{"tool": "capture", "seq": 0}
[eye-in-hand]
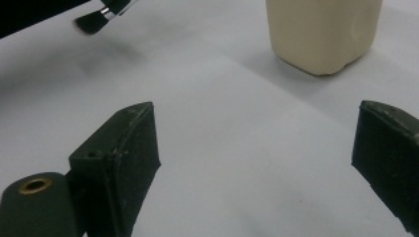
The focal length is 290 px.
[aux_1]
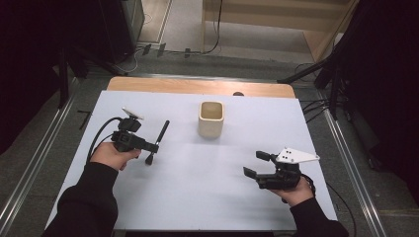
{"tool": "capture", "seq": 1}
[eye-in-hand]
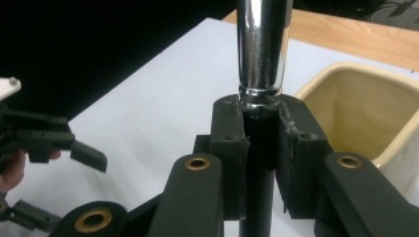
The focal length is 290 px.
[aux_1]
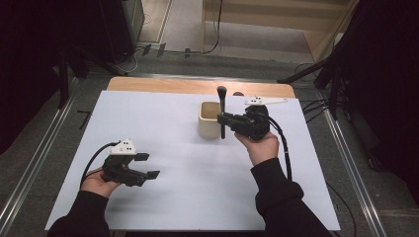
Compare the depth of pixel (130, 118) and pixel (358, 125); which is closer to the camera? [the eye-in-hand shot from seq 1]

Pixel (358, 125).

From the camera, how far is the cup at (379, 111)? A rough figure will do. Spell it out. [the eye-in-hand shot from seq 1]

Twenty-two centimetres.

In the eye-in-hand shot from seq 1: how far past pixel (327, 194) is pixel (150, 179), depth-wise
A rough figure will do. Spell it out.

Twenty-nine centimetres.

